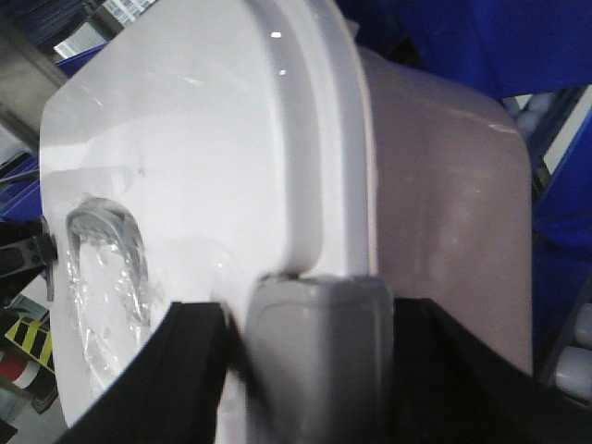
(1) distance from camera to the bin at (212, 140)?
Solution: Around 12.1 cm.
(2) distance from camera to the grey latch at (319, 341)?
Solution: Around 8.7 cm.
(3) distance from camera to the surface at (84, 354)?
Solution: Around 23.7 cm.
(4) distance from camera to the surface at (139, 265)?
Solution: Around 16.8 cm.
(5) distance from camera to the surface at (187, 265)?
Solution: Around 13.5 cm.
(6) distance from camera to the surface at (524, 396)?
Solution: Around 7.2 cm.
